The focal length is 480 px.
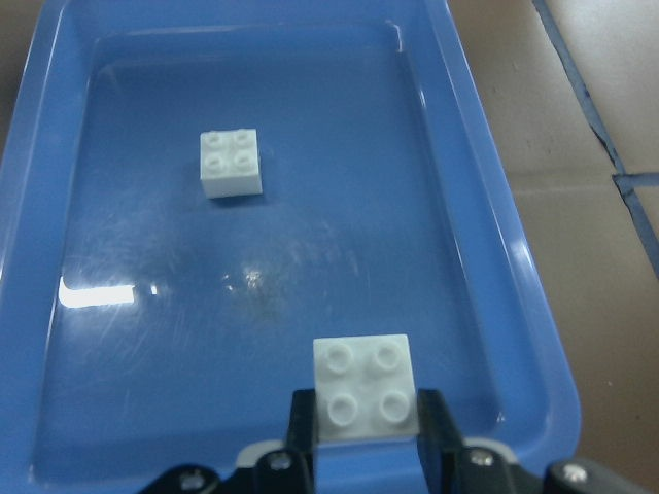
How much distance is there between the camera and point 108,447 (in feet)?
0.711

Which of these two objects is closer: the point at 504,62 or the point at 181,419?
the point at 181,419

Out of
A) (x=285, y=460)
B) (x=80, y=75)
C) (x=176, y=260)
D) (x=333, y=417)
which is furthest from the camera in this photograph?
(x=80, y=75)

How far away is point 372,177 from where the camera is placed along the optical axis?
0.290 m

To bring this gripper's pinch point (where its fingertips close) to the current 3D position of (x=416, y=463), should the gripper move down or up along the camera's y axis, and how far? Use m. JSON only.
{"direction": "down", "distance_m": 0.030}

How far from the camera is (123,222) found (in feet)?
0.884

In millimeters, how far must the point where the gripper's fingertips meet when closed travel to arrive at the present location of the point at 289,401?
78

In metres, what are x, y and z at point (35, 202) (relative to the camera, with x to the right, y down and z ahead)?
(-0.156, -0.024, 0.251)

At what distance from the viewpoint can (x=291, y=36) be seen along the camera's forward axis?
344mm

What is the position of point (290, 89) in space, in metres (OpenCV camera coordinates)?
(-0.027, -0.106, 0.321)

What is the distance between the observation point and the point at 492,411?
230 millimetres

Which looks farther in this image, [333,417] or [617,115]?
[617,115]

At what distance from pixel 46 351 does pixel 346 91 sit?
0.233 m

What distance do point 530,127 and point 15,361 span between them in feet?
1.052

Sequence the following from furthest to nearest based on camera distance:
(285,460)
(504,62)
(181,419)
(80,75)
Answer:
(504,62), (80,75), (181,419), (285,460)

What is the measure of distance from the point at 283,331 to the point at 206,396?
0.048 m

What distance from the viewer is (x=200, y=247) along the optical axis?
26.4cm

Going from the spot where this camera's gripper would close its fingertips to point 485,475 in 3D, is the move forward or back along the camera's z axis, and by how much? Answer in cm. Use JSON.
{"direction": "back", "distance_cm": 5.4}

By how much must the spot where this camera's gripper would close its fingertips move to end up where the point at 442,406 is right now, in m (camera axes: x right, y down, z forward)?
(0.022, -0.009, -0.015)

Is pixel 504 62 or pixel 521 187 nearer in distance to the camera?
pixel 521 187

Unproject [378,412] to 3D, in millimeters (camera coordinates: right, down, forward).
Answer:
(14, 51, 149)

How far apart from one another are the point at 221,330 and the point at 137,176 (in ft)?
0.365

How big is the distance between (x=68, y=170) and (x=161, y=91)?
7.9cm

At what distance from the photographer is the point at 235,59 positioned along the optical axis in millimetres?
331

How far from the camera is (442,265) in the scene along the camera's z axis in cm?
26.4

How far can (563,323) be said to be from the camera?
254 millimetres
